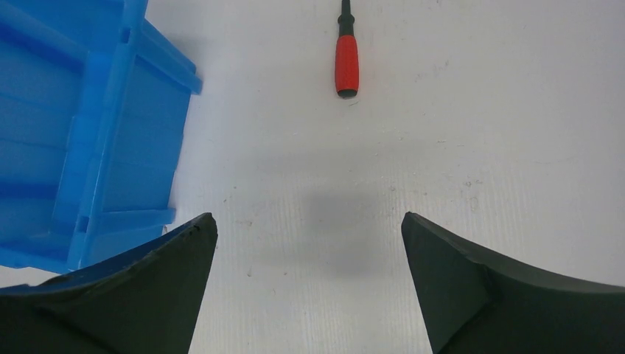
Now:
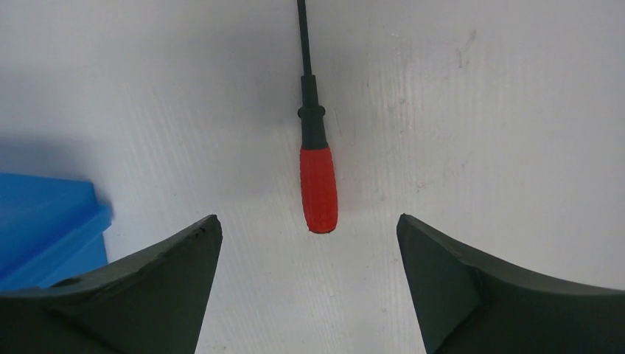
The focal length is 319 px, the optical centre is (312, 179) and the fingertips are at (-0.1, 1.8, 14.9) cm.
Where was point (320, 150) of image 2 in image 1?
[348, 38]
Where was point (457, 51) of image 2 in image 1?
out of view
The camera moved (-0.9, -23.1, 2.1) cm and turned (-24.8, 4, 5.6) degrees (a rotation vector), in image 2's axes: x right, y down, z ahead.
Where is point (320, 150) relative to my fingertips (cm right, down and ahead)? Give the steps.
Match in image 1: (348, 38)
Lens distortion: small
With the camera's turn undone = (348, 38) rotated by (24.8, -4, -5.6) degrees = (307, -185)
Disparity in y = -185 - 150 = -335 px
Pixels from centre = -185 - 179 = -364 px
Depth = (focal length * move down - pixels from centre * move ahead) / disparity = (319 * (-23.1) - (-364) * 2.1) / (-335) = (-7368.9 - (-764.4)) / (-335) = -6604.5 / (-335) = 19.7 cm
Right of the camera = (x - centre x) * depth / focal length = (320 - 312) * 19.7 / 319 = 0.5 cm
Down from the camera = (y - centre y) * depth / focal length = (150 - 179) * 19.7 / 319 = -1.8 cm
From the fingertips = (right, down, depth) - fingertips = (0.5, -1.8, 19.7) - (-0.1, 1.8, 14.9) = (0.6, -3.6, 4.8) cm
Between the fingers? no
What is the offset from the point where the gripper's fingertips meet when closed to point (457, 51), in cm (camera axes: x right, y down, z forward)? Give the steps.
Match in image 1: out of view, so can't triangulate
Depth ≈ 18.3 cm
Right of the camera = (x - centre x) * depth / focal length = (457 - 312) * 18.3 / 319 = 8.3 cm
Down from the camera = (y - centre y) * depth / focal length = (51 - 179) * 18.3 / 319 = -7.3 cm
From the fingertips = (right, down, depth) - fingertips = (8.3, -7.3, 18.3) - (-0.1, 1.8, 14.9) = (8.4, -9.1, 3.4) cm
Between the fingers? no
